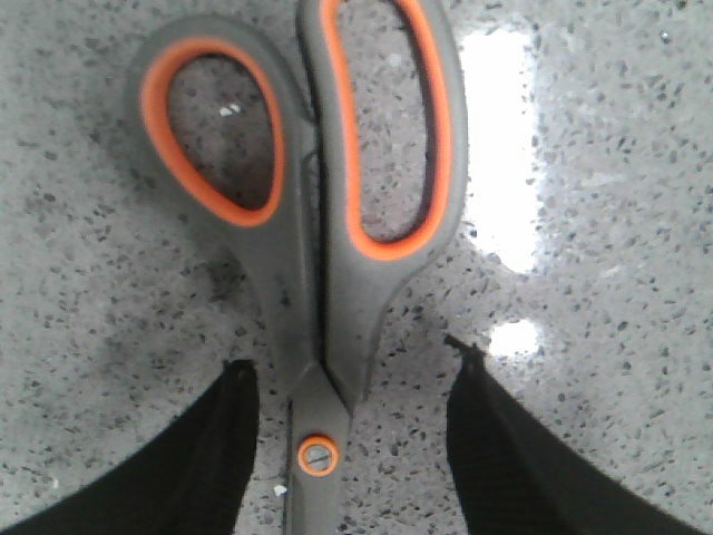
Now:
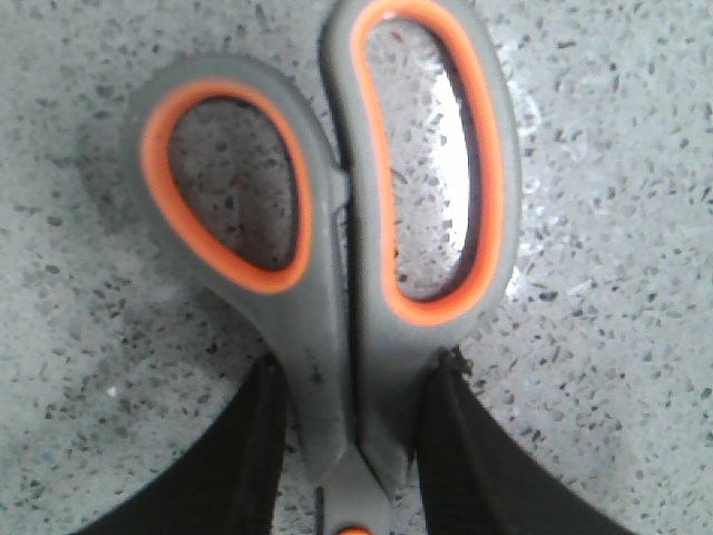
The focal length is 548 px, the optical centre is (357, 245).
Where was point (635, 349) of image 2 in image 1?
[555, 286]
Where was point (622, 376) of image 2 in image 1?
[544, 307]
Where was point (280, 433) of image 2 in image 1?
on the gripper
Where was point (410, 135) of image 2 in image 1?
[369, 91]
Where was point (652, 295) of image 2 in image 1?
[571, 240]
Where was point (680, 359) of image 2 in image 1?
[594, 297]
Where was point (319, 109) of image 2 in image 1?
[293, 65]
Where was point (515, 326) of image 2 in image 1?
[452, 259]
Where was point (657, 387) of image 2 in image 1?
[574, 320]
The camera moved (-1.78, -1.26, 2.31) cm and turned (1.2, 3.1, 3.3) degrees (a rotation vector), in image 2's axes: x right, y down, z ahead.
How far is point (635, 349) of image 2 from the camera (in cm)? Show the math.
Same point in image 1: (555, 286)
Lens distortion: small
Corrected for the turn = (555, 286) rotated by (-1.2, -3.1, -3.3) degrees = (525, 286)
Parallax in x = 525 - 635 = -110 px
Pixels from centre = 525 - 357 = 168 px
Depth = (focal length · move right - pixels from centre · move ahead) / parallax = (548 · (-1.78) - 168 · 2.31) / (-110) = (-975.44 - 388.08) / (-110) = -1363.52 / (-110) = 12.4 cm
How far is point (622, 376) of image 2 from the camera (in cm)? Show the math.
Same point in image 1: (544, 307)
Lens distortion: small
Corrected for the turn = (544, 307) rotated by (-1.2, -3.1, -3.3) degrees = (515, 308)
Parallax in x = 515 - 622 = -107 px
Pixels from centre = 515 - 357 = 158 px
Depth = (focal length · move right - pixels from centre · move ahead) / parallax = (548 · (-1.78) - 158 · 2.31) / (-107) = (-975.44 - 364.98) / (-107) = -1340.42 / (-107) = 12.5 cm
